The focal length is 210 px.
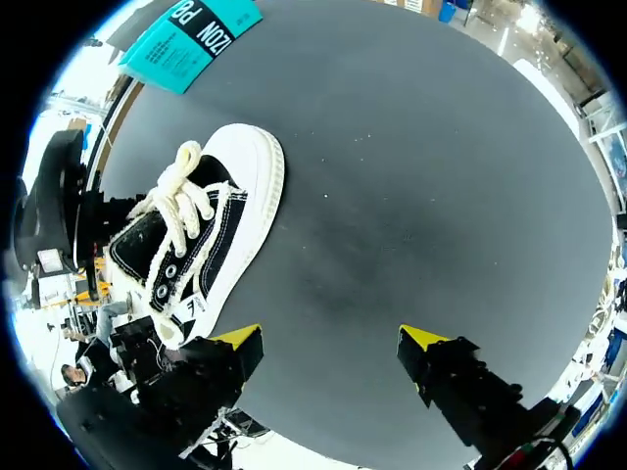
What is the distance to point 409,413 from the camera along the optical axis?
0.18 metres

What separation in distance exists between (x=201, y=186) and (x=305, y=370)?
0.20m

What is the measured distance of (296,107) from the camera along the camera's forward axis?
18.1 centimetres

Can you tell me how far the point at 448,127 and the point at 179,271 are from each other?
27.6 centimetres

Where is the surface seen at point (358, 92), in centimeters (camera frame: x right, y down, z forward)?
(3.3, -16.4, 16.8)

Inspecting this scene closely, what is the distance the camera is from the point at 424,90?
0.509ft

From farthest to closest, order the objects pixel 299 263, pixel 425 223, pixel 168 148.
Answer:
pixel 168 148, pixel 299 263, pixel 425 223

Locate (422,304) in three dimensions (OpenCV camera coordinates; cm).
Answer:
(8.8, 5.0, 17.1)

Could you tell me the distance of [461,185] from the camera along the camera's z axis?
0.517 feet

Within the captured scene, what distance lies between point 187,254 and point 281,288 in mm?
95

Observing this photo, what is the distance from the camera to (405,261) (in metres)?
0.17

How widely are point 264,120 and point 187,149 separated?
10.8 centimetres

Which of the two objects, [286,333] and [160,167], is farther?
[160,167]

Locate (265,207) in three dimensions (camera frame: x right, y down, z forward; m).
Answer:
(-0.051, -0.035, 0.164)

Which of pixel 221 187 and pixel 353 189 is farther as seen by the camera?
pixel 353 189

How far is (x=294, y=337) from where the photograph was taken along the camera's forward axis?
194mm

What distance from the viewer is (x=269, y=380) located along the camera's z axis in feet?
0.67

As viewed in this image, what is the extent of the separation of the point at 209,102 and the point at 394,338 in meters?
0.38

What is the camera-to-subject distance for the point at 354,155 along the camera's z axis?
0.17 m

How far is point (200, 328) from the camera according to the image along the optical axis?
0.593 feet

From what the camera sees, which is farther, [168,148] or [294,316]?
[168,148]

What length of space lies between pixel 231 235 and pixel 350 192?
0.355 feet

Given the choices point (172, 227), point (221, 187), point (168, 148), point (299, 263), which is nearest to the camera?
point (172, 227)
